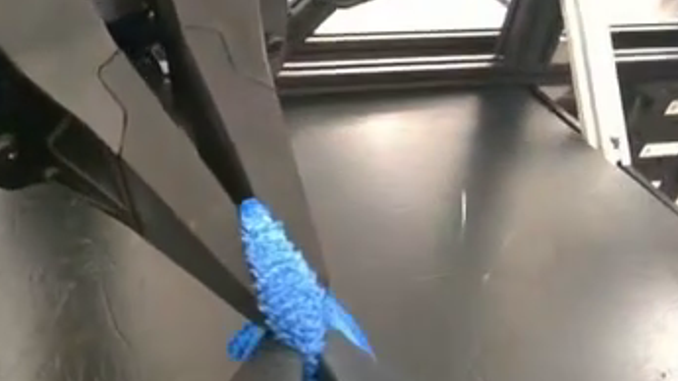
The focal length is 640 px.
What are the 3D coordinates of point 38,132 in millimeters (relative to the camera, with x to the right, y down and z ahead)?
(-59, -12, 119)

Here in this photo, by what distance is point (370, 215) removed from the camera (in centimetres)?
36.4

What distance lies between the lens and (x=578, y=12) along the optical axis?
1.614 ft

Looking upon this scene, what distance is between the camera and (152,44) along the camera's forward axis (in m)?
0.125

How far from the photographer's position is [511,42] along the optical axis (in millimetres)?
523

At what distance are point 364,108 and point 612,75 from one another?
0.565 ft

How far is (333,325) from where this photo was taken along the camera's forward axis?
10.3 cm

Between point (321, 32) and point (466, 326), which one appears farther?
point (321, 32)

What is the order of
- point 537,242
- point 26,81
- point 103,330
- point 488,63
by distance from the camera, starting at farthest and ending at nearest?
point 488,63 > point 537,242 > point 103,330 > point 26,81

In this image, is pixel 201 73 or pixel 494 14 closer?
pixel 201 73

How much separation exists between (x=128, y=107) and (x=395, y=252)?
0.251m

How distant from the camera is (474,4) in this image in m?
0.622

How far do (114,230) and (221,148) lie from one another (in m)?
0.232

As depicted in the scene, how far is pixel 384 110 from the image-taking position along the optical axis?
46.9 cm

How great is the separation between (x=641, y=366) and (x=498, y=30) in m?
0.332

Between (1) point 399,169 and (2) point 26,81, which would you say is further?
(1) point 399,169

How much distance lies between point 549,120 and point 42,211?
356 millimetres

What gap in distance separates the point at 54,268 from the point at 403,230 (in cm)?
18.5

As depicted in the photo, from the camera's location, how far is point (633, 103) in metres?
0.598

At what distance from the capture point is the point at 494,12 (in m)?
0.601

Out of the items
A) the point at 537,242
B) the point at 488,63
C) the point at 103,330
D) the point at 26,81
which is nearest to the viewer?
the point at 26,81

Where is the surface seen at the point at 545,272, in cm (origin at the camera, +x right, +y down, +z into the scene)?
(10.5, 4.3, 34.6)

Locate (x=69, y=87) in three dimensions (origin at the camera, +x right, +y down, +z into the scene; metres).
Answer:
(-0.044, -0.017, 0.101)
